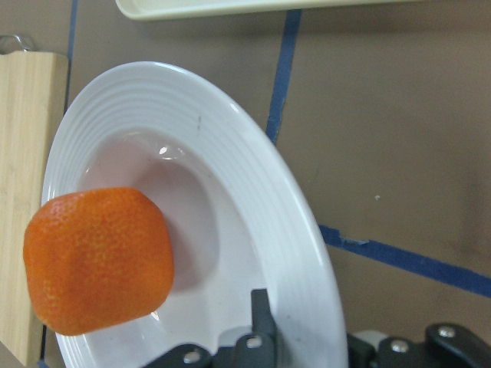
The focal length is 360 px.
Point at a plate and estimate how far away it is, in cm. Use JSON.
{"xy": [150, 128], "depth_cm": 16.3}
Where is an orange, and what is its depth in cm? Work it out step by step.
Pixel: (97, 251)
Endpoints: (84, 191), (111, 325)
Size in the image = √((111 − 84)² + (325 − 191)²) = 137 px
True size ≈ 6.6 cm
Depth = focal length × true size / size in the image = 360 × 6.6 / 137 = 17.3 cm
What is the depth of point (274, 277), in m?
0.126
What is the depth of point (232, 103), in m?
0.128
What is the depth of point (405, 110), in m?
0.178
